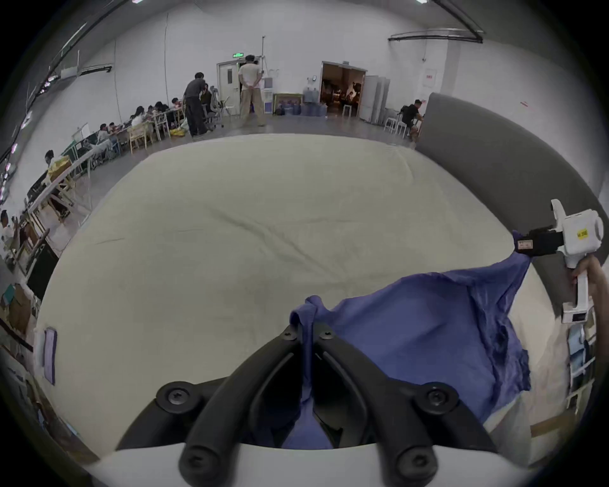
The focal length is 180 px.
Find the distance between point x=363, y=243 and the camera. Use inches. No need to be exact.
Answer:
15 inches
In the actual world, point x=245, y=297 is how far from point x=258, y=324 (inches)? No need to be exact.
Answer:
2 inches
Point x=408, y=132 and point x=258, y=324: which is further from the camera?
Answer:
Point x=408, y=132
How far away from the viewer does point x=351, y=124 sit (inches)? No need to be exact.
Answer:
177 inches
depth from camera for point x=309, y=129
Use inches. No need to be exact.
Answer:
136 inches
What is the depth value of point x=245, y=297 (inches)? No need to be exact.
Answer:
11 inches
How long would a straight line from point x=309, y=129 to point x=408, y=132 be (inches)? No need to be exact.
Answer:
121 inches
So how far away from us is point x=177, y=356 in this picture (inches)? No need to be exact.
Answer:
8 inches
